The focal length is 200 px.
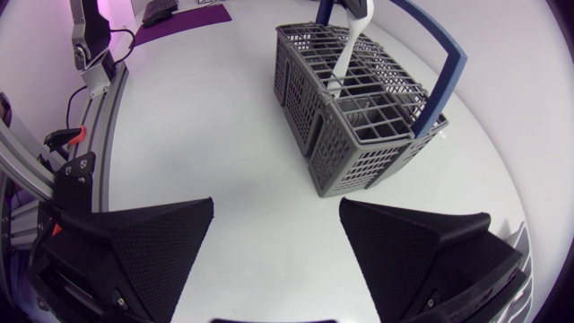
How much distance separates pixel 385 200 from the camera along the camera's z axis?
0.248 meters

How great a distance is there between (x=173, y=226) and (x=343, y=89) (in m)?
0.181

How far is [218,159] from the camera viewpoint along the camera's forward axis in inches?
10.50

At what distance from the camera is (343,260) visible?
20.3 centimetres

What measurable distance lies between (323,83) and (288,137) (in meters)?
0.118

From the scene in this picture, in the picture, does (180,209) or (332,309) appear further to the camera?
(332,309)

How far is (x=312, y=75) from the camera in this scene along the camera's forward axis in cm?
19.5

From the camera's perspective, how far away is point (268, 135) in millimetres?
294

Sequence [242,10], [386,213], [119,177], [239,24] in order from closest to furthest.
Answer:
[386,213] < [119,177] < [239,24] < [242,10]

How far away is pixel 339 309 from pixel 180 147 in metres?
0.296

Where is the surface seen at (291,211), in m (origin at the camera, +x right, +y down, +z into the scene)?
(0.015, 0.071, 0.235)

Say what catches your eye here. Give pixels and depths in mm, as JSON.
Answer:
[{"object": "white utensil", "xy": [345, 55], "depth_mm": 179}]

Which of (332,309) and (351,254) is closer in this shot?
(332,309)

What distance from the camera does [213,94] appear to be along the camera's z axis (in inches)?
13.26

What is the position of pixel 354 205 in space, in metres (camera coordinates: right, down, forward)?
(0.038, 0.027, 0.094)

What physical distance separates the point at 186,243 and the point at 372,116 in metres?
0.184

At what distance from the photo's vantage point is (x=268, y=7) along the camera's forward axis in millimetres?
641

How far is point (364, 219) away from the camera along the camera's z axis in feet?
0.273
